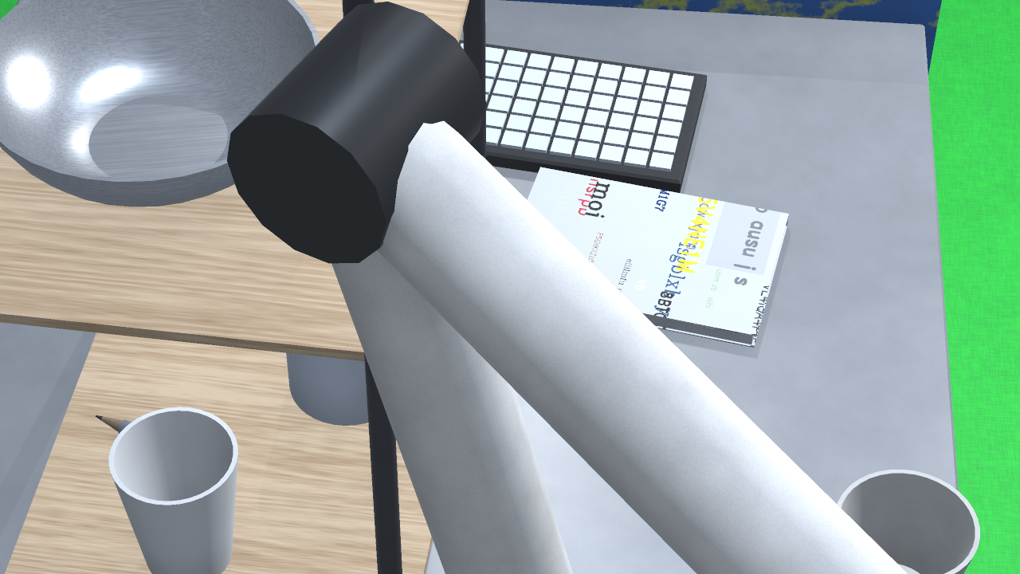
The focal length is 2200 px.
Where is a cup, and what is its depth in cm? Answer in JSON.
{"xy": [177, 472], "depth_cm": 138.6}
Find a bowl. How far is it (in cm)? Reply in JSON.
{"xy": [139, 90], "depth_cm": 124.3}
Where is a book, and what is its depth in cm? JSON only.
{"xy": [671, 250], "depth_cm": 158.6}
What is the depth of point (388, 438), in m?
1.14
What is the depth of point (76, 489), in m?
1.43
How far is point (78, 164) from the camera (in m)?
1.20
